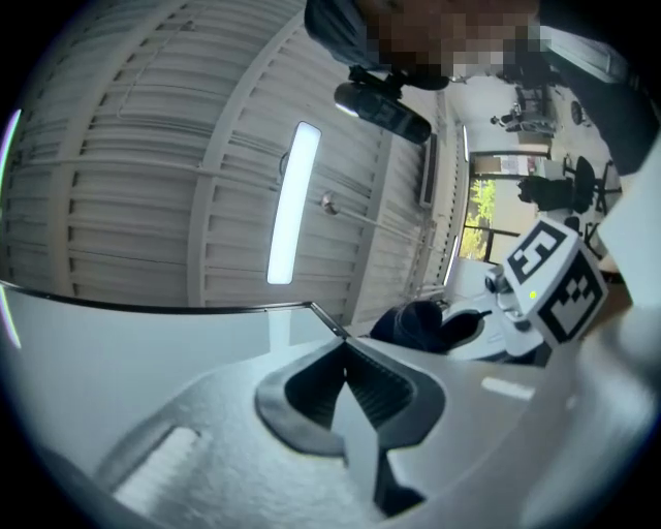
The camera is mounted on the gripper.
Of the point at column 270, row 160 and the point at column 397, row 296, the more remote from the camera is the point at column 397, row 296.
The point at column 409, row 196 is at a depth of 2.01 metres.
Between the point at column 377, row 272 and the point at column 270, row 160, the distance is 1.68 metres.
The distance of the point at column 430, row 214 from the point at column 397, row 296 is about 1.38 metres.
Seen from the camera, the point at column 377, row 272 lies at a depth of 1.98 metres.
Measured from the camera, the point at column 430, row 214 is 2.05 metres away.
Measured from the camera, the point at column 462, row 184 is 2.92 metres away.
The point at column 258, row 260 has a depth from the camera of 1.17 metres.
